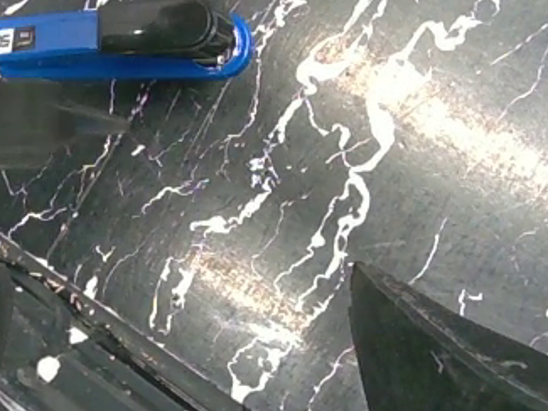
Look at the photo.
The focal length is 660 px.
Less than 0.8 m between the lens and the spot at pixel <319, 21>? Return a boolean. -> True
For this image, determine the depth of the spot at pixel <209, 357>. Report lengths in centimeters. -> Around 38.0 cm.
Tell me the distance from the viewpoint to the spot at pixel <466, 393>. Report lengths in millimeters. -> It's 94 mm away.
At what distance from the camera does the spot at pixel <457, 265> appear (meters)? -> Somewhere near 0.364 m.
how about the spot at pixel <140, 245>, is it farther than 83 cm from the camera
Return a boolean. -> False
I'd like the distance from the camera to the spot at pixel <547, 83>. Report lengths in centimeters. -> Around 35.6 cm.
